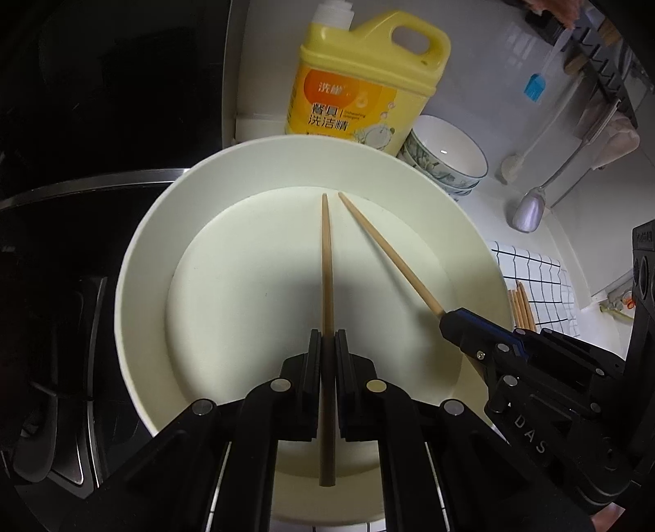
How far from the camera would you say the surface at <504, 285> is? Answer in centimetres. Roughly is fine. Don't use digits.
Eighteen centimetres

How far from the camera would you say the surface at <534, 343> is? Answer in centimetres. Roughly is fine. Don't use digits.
Eleven centimetres

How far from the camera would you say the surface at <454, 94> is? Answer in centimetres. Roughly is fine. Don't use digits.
Twenty-five centimetres

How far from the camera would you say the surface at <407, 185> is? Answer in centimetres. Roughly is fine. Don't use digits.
Twenty-three centimetres

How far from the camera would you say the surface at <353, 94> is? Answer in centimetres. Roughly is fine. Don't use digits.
Eighteen centimetres

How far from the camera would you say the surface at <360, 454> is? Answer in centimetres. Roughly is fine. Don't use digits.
Fifteen centimetres

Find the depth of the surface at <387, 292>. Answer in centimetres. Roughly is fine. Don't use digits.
Twenty-one centimetres

